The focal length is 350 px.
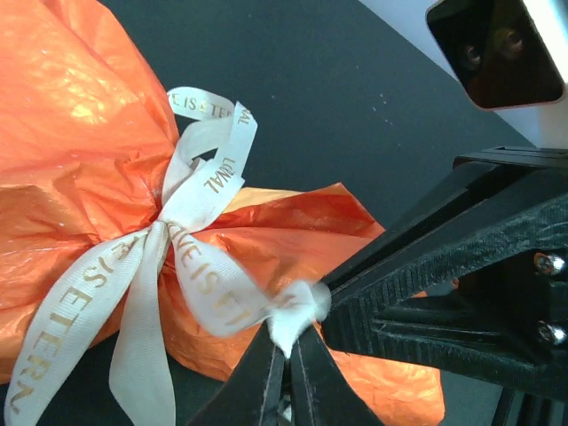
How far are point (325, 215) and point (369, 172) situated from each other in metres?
0.149

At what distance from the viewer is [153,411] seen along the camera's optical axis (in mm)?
134

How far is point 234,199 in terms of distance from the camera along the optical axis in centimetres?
19.9

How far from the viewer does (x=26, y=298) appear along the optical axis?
12.7 cm

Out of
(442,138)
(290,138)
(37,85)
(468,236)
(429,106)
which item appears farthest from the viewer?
(429,106)

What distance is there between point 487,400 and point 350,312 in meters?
0.220

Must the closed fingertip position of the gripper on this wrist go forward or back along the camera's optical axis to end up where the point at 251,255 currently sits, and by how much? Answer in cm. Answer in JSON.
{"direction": "forward", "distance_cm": 6.7}

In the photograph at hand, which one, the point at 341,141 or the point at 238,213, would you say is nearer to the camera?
the point at 238,213

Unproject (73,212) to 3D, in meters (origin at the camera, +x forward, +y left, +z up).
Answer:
(0.137, 0.084, 0.001)

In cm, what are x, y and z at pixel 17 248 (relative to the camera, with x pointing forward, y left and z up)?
(12.4, 9.7, -1.2)

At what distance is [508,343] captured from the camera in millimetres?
105

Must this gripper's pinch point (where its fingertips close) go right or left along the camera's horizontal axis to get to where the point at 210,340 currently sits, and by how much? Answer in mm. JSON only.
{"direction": "left", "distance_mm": 33}

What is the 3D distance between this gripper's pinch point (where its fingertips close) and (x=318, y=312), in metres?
0.010

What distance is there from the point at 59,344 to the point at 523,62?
0.578ft

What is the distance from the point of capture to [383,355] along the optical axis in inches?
4.05

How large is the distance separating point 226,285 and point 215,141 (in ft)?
0.538

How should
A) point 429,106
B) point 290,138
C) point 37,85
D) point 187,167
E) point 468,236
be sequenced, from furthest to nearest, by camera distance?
1. point 429,106
2. point 290,138
3. point 187,167
4. point 37,85
5. point 468,236

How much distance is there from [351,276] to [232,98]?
0.873ft

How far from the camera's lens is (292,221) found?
0.209m

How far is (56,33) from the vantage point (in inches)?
6.47

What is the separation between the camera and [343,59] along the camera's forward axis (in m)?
0.465

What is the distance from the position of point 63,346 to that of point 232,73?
0.305 metres

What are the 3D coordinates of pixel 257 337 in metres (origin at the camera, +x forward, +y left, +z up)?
(0.077, 0.006, -0.027)

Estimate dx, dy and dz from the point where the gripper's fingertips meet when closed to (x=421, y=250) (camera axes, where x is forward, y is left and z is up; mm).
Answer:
(2, -37, 23)

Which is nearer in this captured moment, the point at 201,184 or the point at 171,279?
the point at 171,279

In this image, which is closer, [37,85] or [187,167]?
[37,85]

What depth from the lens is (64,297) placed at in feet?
0.415
